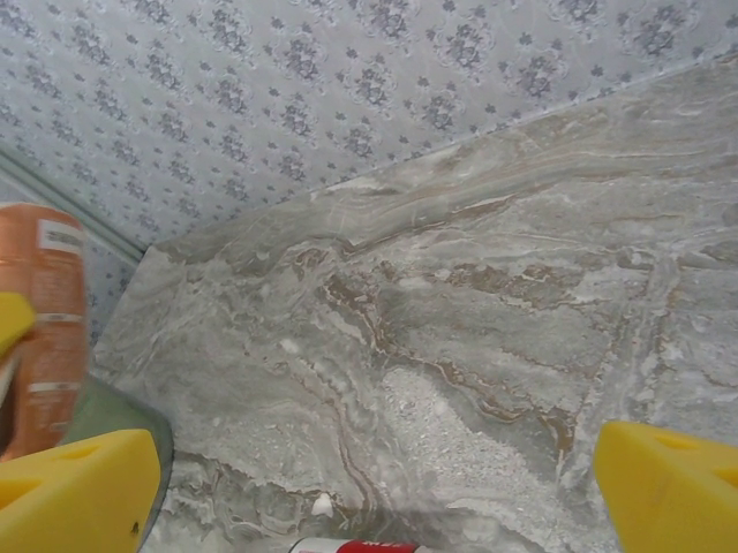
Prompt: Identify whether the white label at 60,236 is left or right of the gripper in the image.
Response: Left

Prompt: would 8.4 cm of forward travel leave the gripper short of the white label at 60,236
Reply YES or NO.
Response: YES

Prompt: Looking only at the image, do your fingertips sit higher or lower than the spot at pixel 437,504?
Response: Higher

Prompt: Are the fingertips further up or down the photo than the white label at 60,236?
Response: Down

